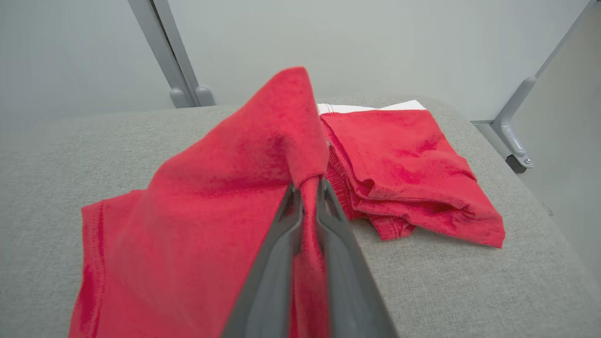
Q1. How far from the camera would you say the red garment seen at column 211, row 188 is? Round it.
A1. 14 centimetres

Q2. Okay, pixel column 507, row 20 versus pixel column 175, row 222: which one's closer to the camera?
A2. Pixel column 175, row 222

Q3. Which is the far one, pixel column 97, row 215 or pixel column 454, row 131?
A3. Pixel column 454, row 131

Q4. Please determine whether pixel column 42, row 132 is closer to the camera than pixel column 158, row 288.
A4. No

Q5. distance from camera to pixel column 324, row 50? Round it.
A5. 56 centimetres

